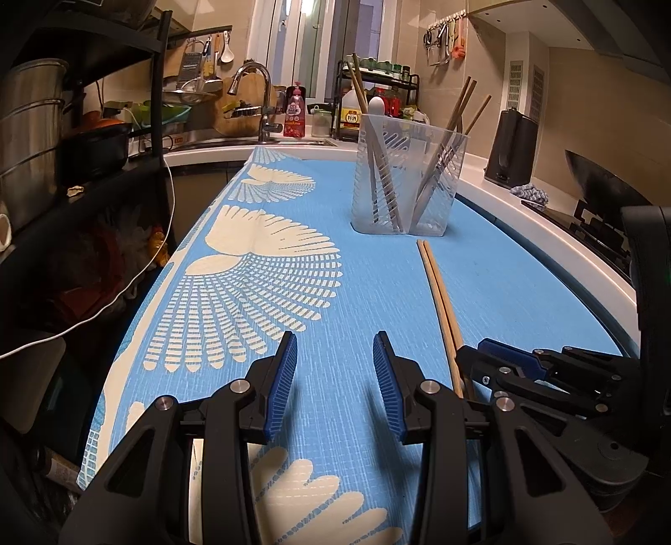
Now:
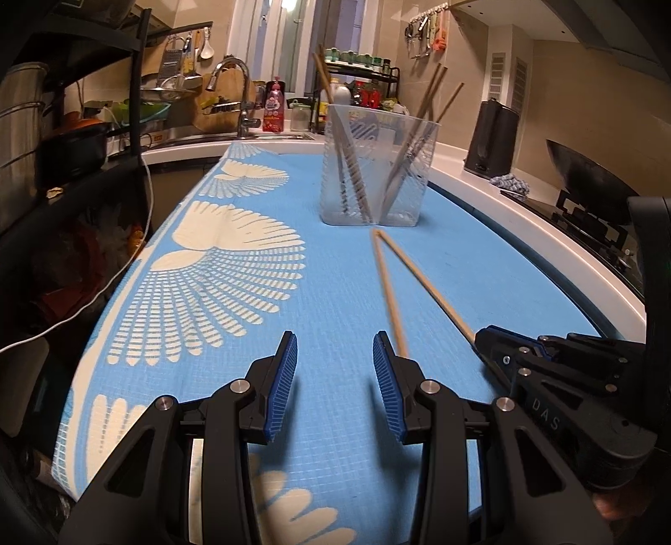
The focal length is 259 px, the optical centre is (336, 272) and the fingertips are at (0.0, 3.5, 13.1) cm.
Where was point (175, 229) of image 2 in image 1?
[207, 233]
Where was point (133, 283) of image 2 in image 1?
[167, 287]
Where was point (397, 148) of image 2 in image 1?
[428, 159]
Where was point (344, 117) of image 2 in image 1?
[378, 127]
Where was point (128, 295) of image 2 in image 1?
[163, 299]
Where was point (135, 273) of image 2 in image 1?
[168, 276]
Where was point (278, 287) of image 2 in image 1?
[318, 294]
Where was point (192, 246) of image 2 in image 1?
[227, 251]
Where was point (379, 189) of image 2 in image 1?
[410, 199]
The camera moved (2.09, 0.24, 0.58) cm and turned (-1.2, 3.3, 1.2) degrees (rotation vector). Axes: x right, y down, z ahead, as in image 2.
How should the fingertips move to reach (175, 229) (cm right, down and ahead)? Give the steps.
Same point in image 1: (207, 233)
Lens distortion: too large to triangulate
Estimated depth ≈ 25.5 cm
Right of the camera ≈ -18.7 cm
Down from the camera ≈ -5.0 cm
Offset = (right, down, depth) − fingertips = (-18.7, -5.0, 25.5) − (0.0, 3.5, 13.1) = (-18.7, -8.5, 12.4) cm
Between the fingers? no
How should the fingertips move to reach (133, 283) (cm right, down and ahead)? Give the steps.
Same point in image 1: (167, 287)
Lens distortion: too large to triangulate
Estimated depth ≈ 17.5 cm
Right of the camera ≈ -17.8 cm
Down from the camera ≈ 0.9 cm
Offset = (right, down, depth) − fingertips = (-17.8, 0.9, 17.5) − (0.0, 3.5, 13.1) = (-17.8, -2.6, 4.4) cm
Between the fingers? no
